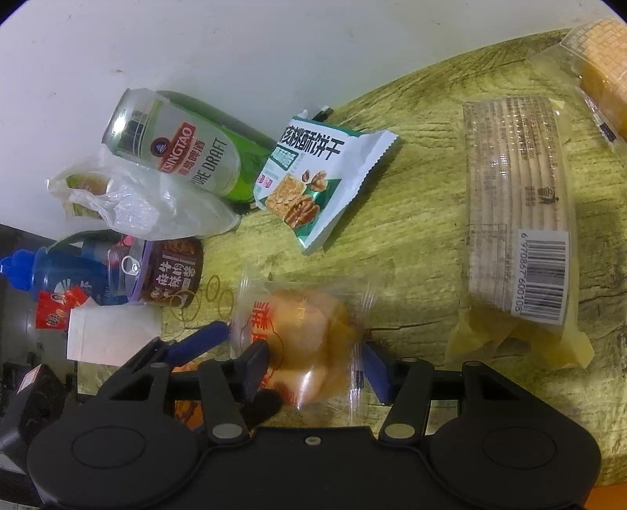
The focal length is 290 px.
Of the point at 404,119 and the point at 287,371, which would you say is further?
the point at 404,119

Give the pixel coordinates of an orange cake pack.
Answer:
(604,75)

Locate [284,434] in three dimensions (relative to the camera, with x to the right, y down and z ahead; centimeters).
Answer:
(-0.7, 3.4, 5.7)

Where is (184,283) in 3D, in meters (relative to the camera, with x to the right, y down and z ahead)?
(-0.155, 0.010, 0.325)

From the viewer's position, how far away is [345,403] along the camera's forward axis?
164 mm

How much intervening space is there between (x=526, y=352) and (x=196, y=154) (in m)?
0.26

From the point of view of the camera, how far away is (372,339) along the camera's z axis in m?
0.16

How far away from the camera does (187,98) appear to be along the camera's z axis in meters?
0.21

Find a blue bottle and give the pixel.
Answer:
(55, 271)

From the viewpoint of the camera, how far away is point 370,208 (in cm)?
18.6

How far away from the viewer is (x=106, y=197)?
0.749 ft

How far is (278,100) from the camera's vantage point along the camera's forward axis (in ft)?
0.73

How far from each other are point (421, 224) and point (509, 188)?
0.248 ft

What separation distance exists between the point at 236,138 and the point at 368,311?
0.618 feet

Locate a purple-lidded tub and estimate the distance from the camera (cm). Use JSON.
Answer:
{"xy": [165, 271], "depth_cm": 30.4}

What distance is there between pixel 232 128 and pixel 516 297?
0.27 metres

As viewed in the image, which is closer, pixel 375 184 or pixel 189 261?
pixel 375 184

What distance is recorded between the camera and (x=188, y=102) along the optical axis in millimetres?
215

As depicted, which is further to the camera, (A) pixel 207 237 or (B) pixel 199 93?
(A) pixel 207 237

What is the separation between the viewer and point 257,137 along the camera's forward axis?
0.886ft
